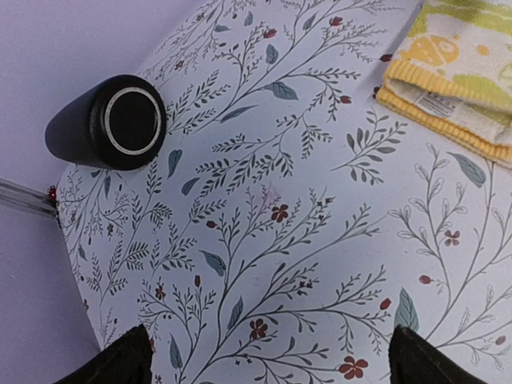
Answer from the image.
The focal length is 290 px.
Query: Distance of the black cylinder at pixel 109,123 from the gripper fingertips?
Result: about 0.236 m
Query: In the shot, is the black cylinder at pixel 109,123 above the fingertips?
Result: yes
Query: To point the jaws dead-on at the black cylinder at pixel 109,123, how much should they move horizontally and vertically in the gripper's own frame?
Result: 0.148 m left, 0.051 m up
